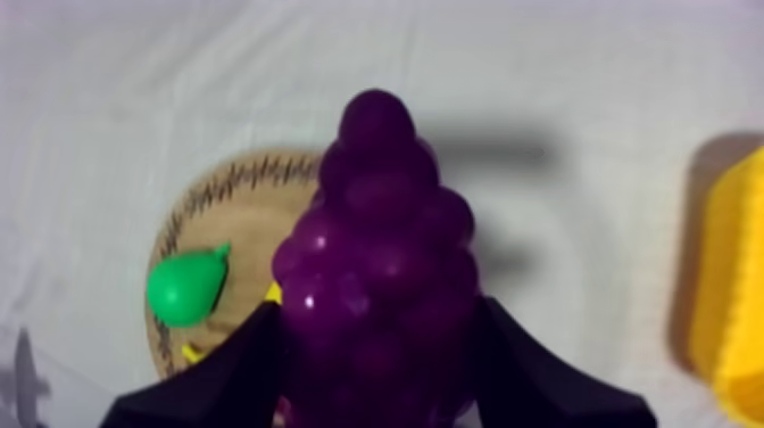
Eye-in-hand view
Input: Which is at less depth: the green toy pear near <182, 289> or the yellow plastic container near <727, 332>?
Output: the yellow plastic container
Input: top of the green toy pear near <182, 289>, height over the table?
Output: approx. 5.9 centimetres
